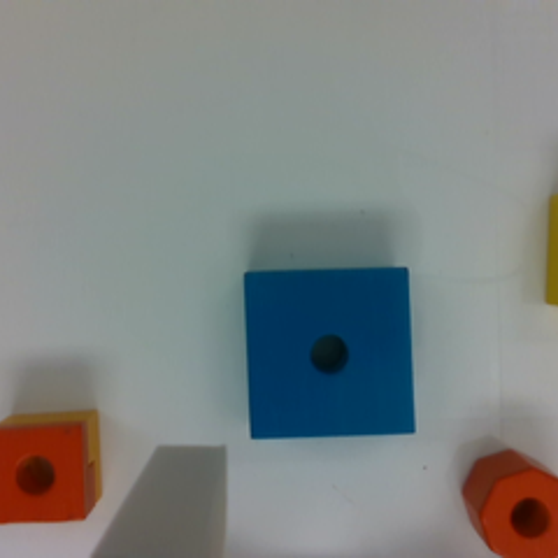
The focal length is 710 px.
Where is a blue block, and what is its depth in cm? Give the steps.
Pixel: (328, 331)
Edges: (326, 270), (333, 434)
Size in the image = √((333 - 326)² + (434 - 270)²) = 164 px
Real size ≈ 6.9 cm
Depth = focal length × real size / size in the image = 710 × 6.9 / 164 = 29.9 cm
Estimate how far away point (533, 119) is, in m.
0.32
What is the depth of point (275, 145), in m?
0.33
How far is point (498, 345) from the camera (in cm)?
32.7
